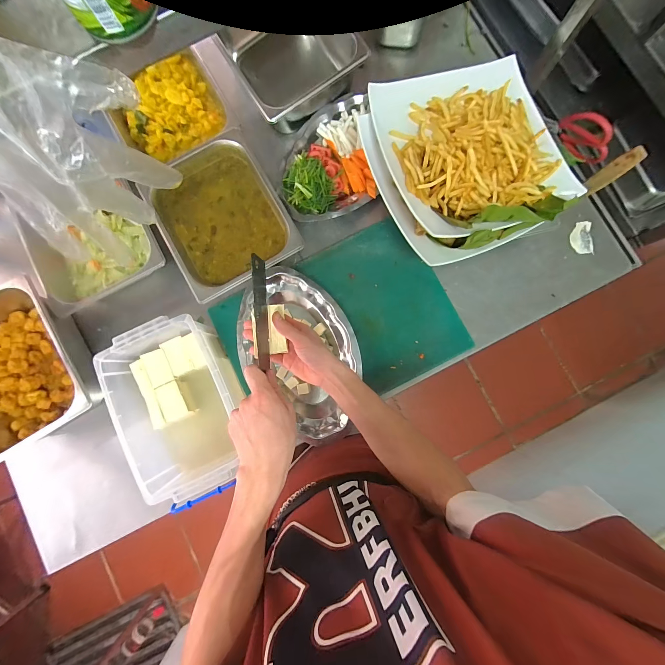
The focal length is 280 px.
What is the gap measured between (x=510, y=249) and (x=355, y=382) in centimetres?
53.4

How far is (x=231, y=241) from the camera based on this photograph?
0.698 m

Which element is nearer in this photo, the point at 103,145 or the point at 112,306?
the point at 103,145

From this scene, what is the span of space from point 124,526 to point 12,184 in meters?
0.745

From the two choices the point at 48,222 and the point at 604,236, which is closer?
the point at 48,222

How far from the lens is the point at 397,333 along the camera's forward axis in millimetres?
659

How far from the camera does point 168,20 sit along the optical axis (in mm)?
271

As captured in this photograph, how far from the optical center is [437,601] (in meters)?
0.233

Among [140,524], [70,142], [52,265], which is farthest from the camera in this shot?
[52,265]

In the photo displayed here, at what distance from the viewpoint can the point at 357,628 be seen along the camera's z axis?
9.58 inches

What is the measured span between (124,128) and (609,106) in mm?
1617

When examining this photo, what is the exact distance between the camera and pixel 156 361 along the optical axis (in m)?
0.645

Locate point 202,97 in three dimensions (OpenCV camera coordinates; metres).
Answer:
(-0.350, -0.631, 0.759)

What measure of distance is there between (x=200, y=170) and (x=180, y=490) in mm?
741

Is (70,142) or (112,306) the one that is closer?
(70,142)

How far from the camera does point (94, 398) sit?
599 millimetres

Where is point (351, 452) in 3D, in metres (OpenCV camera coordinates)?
(0.035, 0.224, 0.525)

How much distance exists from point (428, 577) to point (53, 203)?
540mm

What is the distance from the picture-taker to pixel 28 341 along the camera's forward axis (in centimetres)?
70.4

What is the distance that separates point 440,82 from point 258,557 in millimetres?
952

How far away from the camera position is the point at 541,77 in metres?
0.672

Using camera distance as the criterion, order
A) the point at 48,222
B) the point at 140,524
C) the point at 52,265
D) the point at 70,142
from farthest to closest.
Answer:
the point at 52,265
the point at 140,524
the point at 48,222
the point at 70,142

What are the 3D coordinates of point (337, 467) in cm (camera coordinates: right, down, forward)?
(0.8, 23.9, 50.1)
